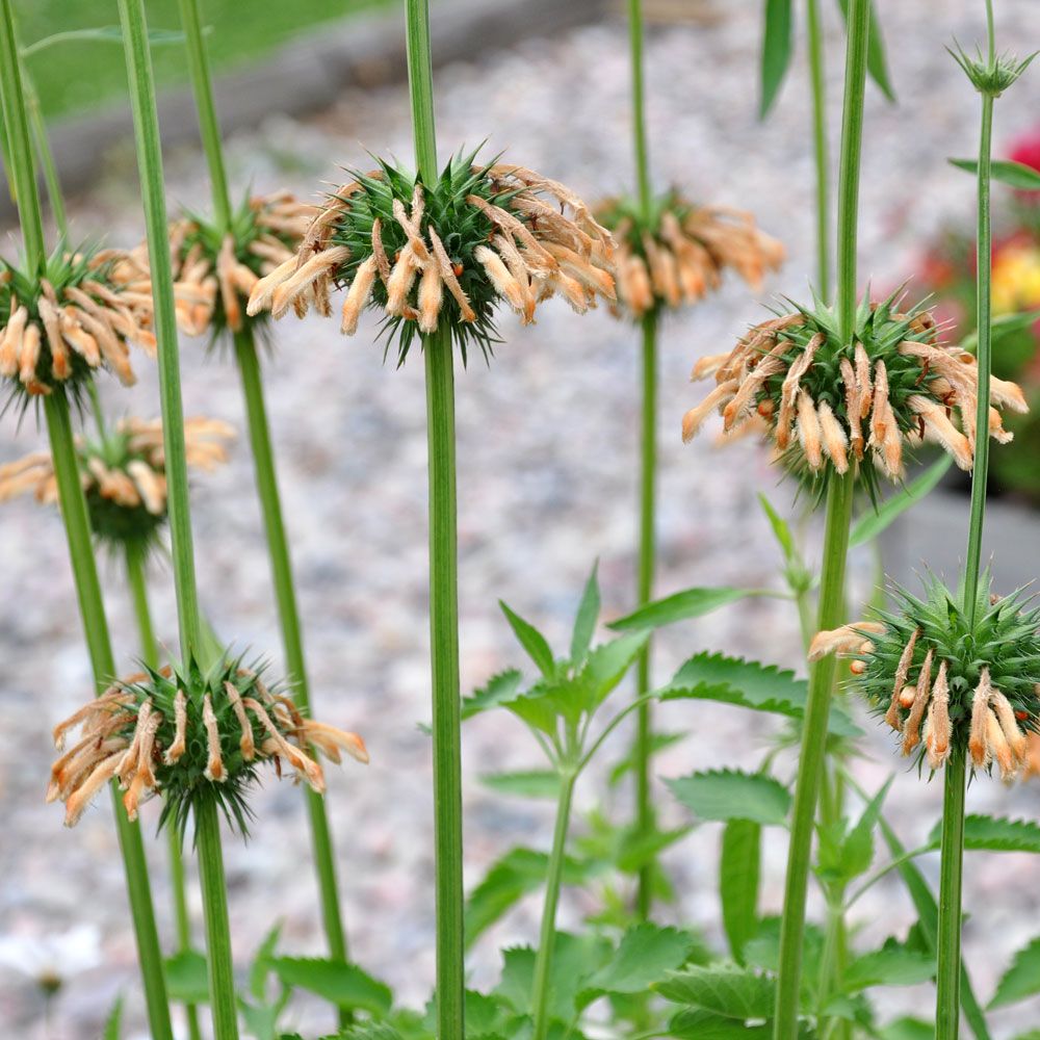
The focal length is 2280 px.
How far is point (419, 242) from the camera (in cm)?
55.5
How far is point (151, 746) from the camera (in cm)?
58.2
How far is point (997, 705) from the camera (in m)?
0.54
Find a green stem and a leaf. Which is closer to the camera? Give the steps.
Green stem: at (287, 617), depth ≈ 75.6 cm
Leaf: at (749, 689), depth ≈ 62.2 cm
Compare the depths: 62.2 < 75.6
Closer to the camera: leaf
